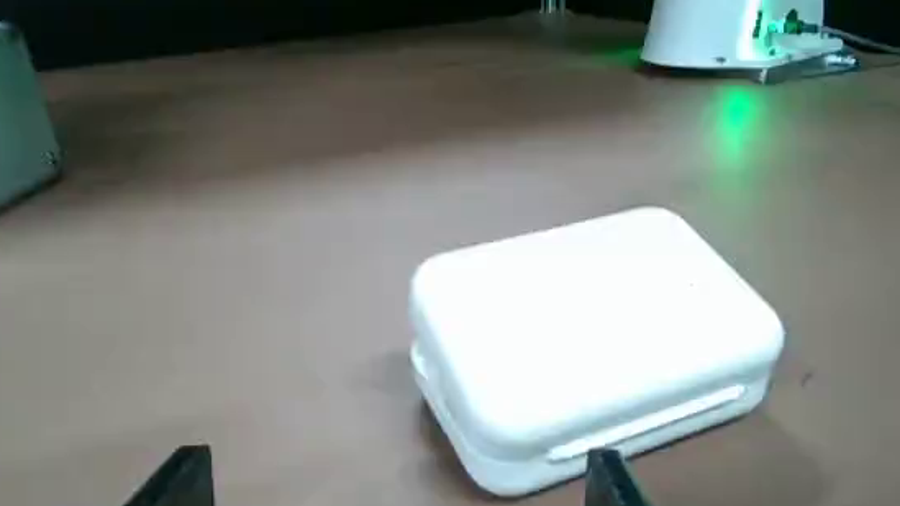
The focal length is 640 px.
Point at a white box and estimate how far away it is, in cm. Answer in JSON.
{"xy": [574, 339], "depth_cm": 18.7}
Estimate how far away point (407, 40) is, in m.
1.08
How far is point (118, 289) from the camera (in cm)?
33.3
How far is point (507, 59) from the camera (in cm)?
85.3
